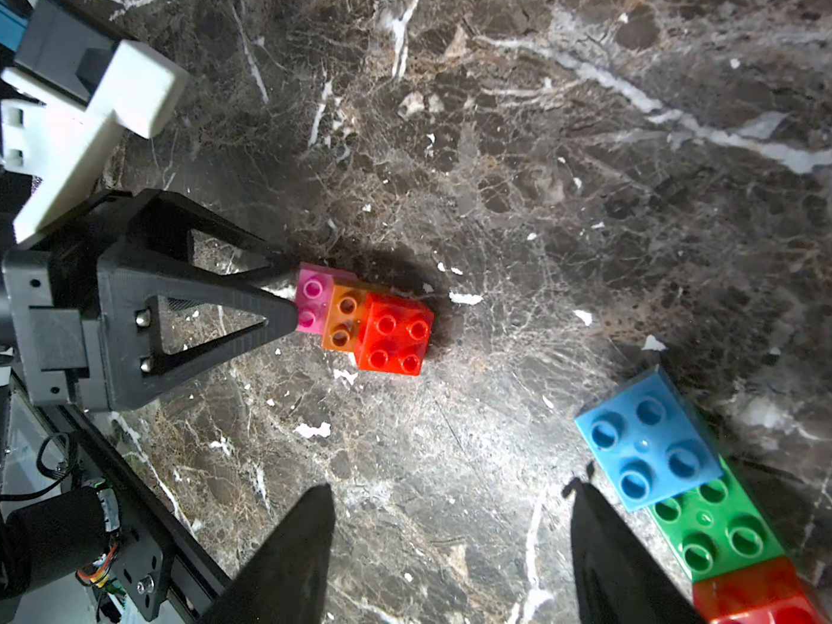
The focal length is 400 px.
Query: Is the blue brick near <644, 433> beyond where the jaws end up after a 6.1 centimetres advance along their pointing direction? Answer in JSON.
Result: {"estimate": false}
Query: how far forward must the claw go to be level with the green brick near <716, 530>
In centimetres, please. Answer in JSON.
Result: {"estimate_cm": 2.4}
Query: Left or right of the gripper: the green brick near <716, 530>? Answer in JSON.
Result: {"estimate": "right"}
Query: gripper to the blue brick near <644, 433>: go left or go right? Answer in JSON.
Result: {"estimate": "right"}
